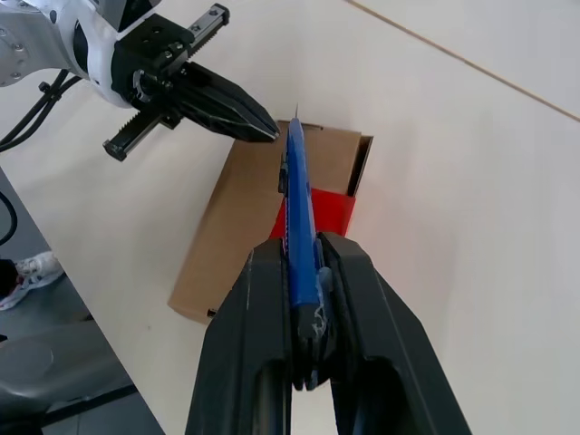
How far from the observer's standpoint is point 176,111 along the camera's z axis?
22.8cm

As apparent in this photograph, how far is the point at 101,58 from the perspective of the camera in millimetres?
207

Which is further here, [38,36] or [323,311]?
[38,36]

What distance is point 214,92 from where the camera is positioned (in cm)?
21.5

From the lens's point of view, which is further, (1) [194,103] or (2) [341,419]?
(1) [194,103]

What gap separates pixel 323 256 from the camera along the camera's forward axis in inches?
3.22

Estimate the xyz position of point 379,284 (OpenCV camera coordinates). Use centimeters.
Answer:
(1.9, 1.3, 6.9)

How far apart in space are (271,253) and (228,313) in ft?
0.062

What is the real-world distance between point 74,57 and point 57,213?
6.56 inches

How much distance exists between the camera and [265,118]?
0.220 meters

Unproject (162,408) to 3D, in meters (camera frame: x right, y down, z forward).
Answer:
(-0.084, 0.134, 0.245)

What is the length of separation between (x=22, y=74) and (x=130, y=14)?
100 millimetres

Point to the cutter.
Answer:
[299, 218]

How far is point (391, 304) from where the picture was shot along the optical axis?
0.066 metres

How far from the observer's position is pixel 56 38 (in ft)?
0.732

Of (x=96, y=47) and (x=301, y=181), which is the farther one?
(x=96, y=47)

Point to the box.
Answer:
(245,226)

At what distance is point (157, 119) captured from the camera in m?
0.227
